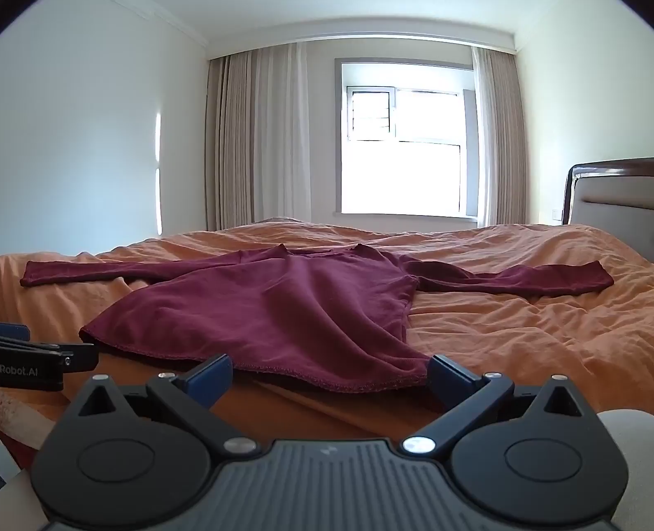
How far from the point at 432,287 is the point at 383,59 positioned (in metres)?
3.14

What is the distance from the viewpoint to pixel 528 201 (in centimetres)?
246.2

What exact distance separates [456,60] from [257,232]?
3134mm

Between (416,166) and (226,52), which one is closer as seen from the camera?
(226,52)

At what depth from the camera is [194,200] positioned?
110.08 inches

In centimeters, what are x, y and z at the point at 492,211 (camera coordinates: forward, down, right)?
(257.1, -53.2, 156.7)

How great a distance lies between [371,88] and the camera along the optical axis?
327.3cm

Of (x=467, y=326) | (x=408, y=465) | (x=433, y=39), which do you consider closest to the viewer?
(x=408, y=465)

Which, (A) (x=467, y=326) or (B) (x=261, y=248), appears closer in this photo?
(A) (x=467, y=326)

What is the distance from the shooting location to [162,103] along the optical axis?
2096 millimetres

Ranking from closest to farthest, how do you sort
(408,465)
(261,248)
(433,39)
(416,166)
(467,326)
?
(408,465) < (467,326) < (261,248) < (433,39) < (416,166)

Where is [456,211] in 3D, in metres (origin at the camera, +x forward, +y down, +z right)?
(3.316, -0.652, 1.517)

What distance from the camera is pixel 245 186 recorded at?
9.623 ft

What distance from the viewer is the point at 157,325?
0.743 ft

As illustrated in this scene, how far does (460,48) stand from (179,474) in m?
3.71

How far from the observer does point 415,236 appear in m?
0.84

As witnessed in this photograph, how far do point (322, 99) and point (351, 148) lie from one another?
0.70 meters

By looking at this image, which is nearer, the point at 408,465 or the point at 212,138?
the point at 408,465

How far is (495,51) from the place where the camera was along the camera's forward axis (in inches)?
89.44

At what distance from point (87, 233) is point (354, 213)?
2.32 m

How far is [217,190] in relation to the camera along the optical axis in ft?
9.72

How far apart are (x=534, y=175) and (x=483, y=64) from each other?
1.28 metres

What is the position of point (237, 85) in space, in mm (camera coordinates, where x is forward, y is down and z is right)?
(2744, -1937, -951)
